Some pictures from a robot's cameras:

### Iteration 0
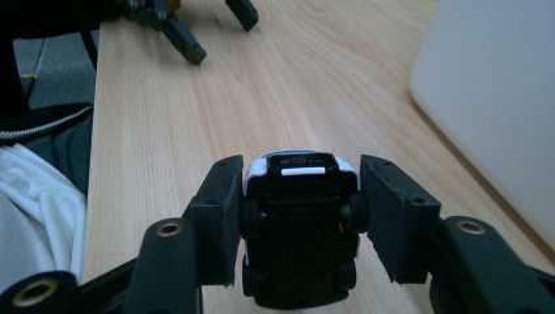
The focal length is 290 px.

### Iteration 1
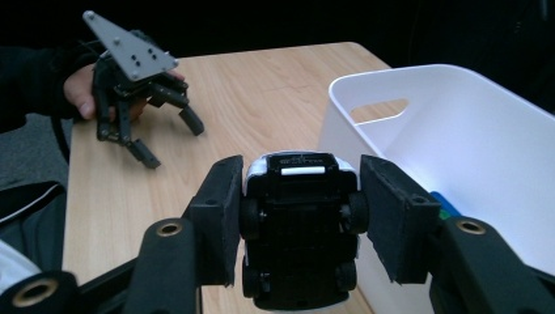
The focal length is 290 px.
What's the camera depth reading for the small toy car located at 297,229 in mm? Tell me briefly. About 93 mm from the camera.
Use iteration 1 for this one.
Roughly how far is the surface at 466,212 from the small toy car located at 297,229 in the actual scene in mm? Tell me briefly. roughly 320 mm
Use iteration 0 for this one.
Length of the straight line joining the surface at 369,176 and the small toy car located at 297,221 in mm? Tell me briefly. I'd say 27 mm.
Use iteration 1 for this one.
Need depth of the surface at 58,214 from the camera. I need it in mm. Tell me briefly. Somewhere near 369 mm.
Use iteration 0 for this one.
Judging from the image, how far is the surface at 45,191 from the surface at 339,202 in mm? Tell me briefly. About 238 mm.
